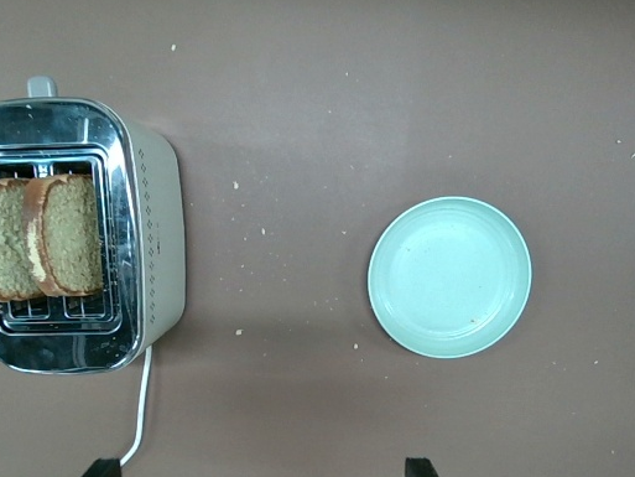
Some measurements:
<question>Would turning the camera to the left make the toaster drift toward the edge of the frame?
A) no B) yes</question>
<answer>A</answer>
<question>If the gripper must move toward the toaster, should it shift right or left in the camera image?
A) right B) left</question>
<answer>B</answer>
